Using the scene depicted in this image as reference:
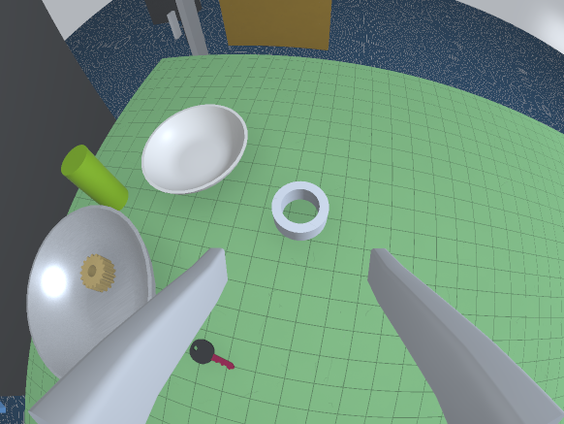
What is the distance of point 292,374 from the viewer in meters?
0.184

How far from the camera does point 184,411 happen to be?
0.565 ft

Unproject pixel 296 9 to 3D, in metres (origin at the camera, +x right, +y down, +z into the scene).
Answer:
(0.084, -1.463, 1.584)

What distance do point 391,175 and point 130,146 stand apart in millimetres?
304

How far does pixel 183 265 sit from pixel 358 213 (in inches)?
6.41

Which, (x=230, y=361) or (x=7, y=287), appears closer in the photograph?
(x=230, y=361)

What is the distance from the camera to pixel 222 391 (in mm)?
180

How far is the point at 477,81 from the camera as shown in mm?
1721

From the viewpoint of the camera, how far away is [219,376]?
0.185 meters

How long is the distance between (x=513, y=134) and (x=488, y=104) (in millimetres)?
60

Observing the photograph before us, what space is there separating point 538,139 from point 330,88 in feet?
1.096

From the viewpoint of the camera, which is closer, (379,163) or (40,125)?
(379,163)

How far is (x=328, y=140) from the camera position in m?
0.276

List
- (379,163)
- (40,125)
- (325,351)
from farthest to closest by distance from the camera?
(40,125)
(379,163)
(325,351)

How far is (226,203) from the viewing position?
251 mm

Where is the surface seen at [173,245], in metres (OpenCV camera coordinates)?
(-0.100, 0.031, 0.236)

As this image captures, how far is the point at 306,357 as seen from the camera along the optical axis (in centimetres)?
18.9
